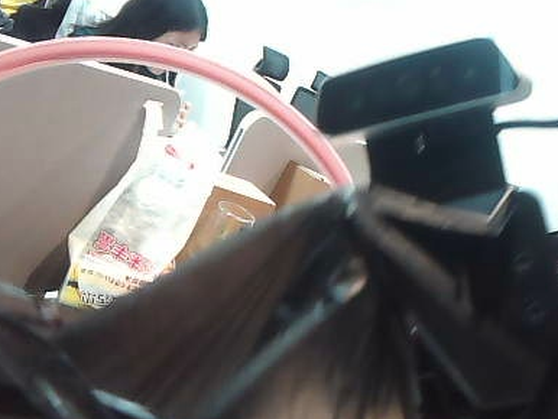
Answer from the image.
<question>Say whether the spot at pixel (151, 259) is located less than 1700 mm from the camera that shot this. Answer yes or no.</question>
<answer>Yes</answer>
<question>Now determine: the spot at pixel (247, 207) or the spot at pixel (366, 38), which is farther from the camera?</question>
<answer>The spot at pixel (366, 38)</answer>
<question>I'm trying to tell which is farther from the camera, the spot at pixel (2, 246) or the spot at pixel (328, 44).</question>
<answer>The spot at pixel (328, 44)</answer>
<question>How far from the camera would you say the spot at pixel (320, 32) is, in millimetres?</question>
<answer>5269 mm</answer>
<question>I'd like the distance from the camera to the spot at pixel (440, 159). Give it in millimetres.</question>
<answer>228 mm</answer>
